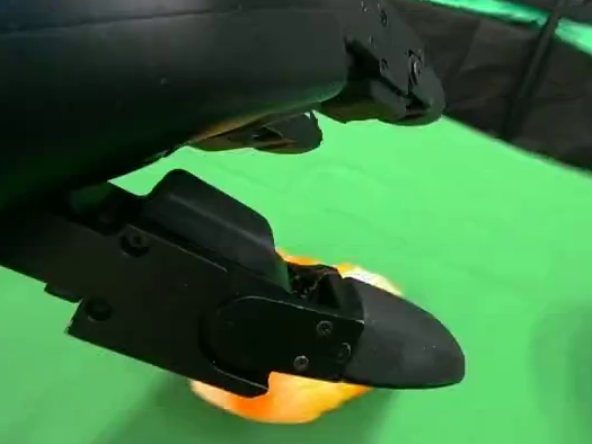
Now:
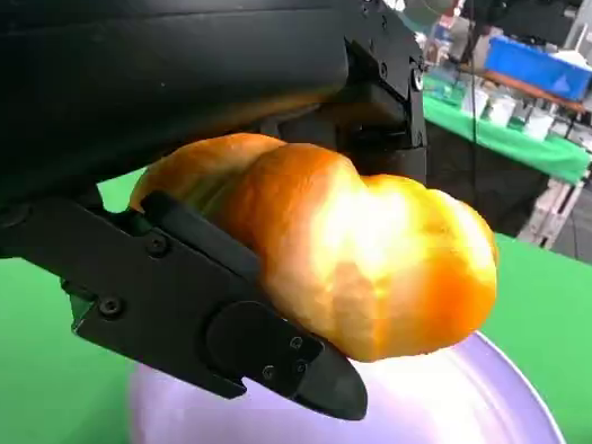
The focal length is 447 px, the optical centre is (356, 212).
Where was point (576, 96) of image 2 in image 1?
out of view
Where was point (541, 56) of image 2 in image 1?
out of view
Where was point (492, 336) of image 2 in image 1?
out of view
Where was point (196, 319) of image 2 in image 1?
on the gripper
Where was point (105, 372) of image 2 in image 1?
[567, 380]
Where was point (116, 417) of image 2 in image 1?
out of view
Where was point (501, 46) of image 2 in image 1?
out of view
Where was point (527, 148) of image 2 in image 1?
out of view
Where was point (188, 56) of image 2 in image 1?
on the gripper
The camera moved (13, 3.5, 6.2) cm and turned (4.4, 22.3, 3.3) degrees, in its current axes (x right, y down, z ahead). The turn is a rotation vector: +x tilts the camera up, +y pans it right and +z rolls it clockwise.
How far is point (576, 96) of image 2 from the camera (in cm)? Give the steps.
Same point in image 1: out of view, so can't triangulate
Estimated depth ≈ 100.4 cm
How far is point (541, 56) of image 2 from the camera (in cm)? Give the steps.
Same point in image 1: out of view, so can't triangulate
Estimated depth ≈ 97.2 cm
